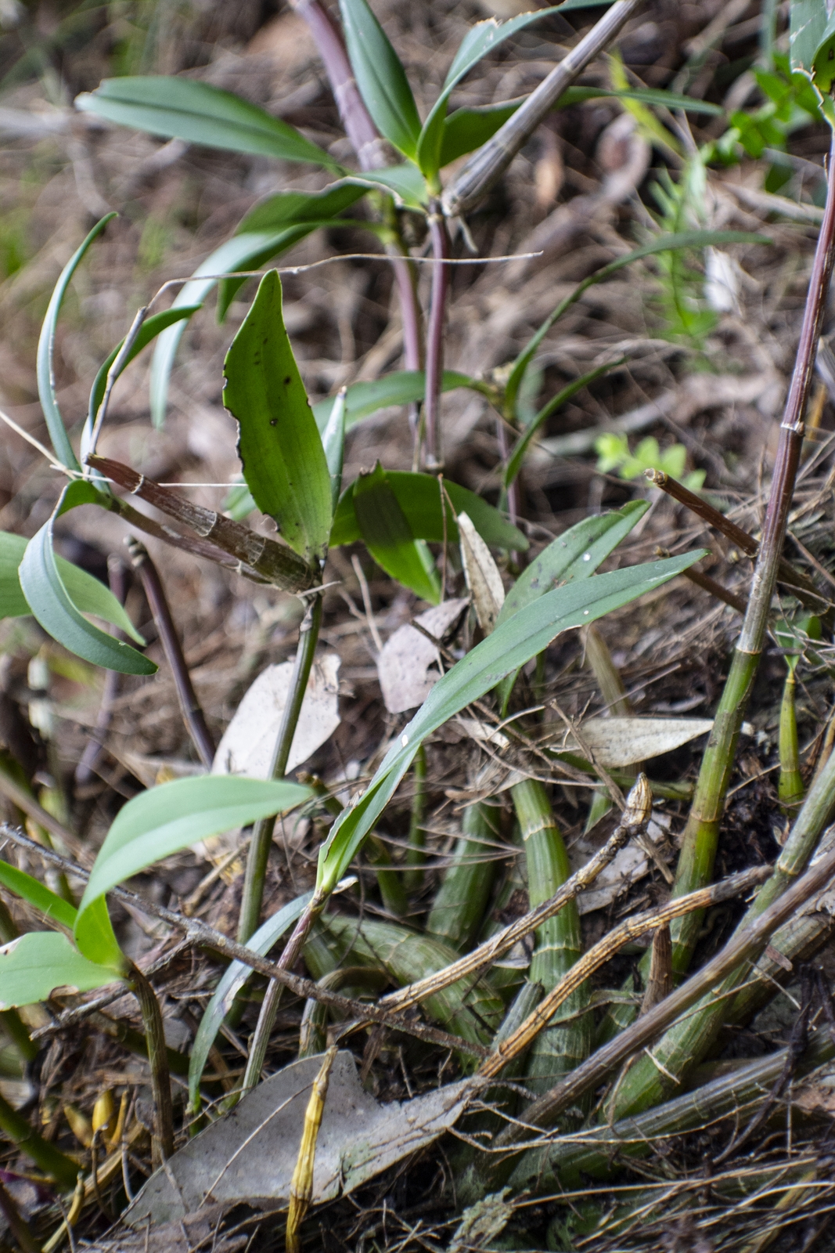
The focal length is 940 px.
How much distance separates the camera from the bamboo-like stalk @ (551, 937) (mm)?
229 millimetres
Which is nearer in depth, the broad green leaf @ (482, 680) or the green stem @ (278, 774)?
The broad green leaf
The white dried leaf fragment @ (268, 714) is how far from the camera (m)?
0.276 metres
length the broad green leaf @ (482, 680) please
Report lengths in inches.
4.1 inches
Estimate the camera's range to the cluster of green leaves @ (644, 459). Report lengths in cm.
33.5 centimetres
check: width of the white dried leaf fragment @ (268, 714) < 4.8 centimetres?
Yep
